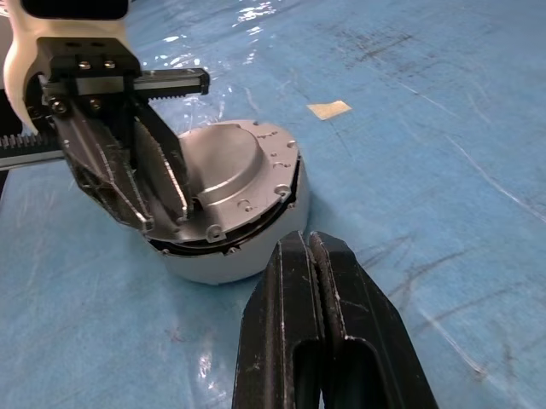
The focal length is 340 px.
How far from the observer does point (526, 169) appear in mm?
181

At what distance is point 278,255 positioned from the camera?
7.9 centimetres

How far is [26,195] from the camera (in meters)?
0.303

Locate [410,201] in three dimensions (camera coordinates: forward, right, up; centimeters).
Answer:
(18.5, 7.8, 0.3)

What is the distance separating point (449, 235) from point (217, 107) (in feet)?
0.744

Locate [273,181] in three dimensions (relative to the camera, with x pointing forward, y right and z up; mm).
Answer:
(159, 2, 12)

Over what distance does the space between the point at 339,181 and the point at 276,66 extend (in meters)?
0.184

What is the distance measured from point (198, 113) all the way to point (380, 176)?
187 millimetres

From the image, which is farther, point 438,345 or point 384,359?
point 438,345

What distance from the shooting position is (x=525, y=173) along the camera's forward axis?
0.180 m

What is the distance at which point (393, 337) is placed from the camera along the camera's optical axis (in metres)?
0.061

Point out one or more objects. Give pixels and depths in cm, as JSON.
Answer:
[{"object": "lid", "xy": [235, 175], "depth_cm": 15.3}, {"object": "motor housing", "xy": [223, 248], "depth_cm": 14.9}]

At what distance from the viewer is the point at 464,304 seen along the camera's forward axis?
0.143m

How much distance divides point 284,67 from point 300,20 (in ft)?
0.395

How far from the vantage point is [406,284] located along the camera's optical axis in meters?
0.155

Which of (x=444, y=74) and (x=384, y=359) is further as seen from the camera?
(x=444, y=74)

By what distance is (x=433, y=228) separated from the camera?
0.560ft
